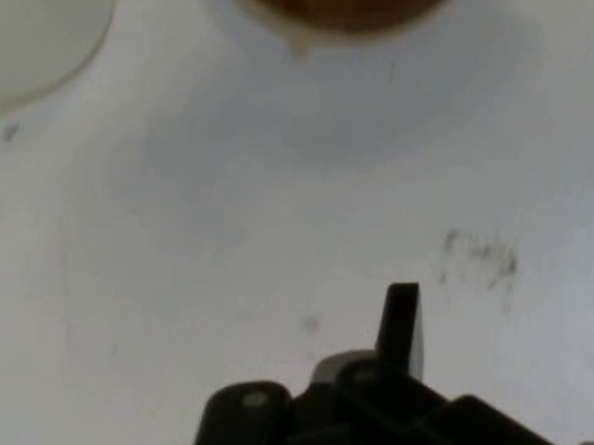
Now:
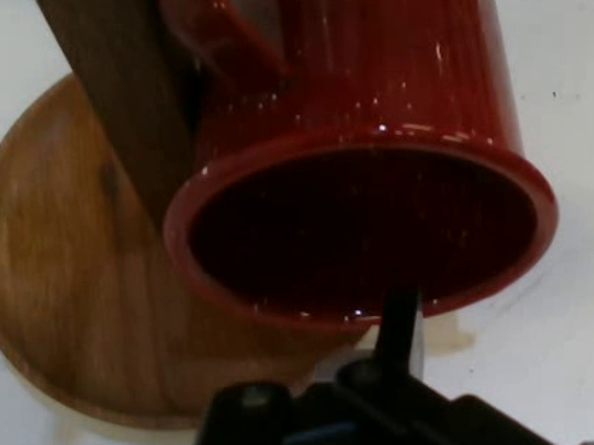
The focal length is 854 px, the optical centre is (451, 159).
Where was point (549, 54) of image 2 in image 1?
out of view
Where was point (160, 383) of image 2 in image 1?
out of view
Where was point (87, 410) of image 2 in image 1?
[311, 21]
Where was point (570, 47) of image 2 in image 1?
out of view
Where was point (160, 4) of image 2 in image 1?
out of view
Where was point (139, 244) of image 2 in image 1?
out of view
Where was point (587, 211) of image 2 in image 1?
out of view
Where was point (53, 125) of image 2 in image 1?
out of view
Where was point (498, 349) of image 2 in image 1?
out of view
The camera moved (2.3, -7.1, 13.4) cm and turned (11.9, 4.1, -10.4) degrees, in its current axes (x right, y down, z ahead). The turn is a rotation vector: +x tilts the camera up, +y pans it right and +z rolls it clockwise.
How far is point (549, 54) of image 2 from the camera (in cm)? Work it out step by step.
Same point in image 1: out of view, so can't triangulate
Depth by eye ≈ 35.5 cm
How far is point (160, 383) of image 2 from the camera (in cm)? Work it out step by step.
Same point in image 1: out of view, so can't triangulate
Depth by eye ≈ 26.7 cm
